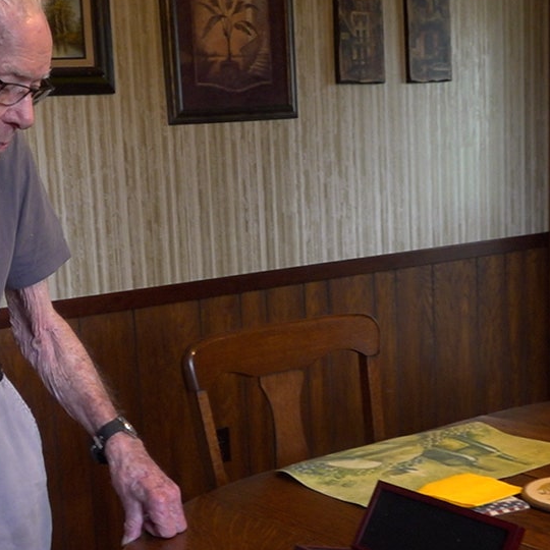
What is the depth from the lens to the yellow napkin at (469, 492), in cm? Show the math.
Edges: (417, 490), (521, 489)
Real size across the view ~ 14.8 cm
Size in pixels = sqrt((521 - 417)**2 + (490 - 489)**2) = 104 px
Focal length ~ 1030 px
Distance from the camera = focal length * real size / size in pixels = 1030 * 14.8 / 104 = 146.6 cm
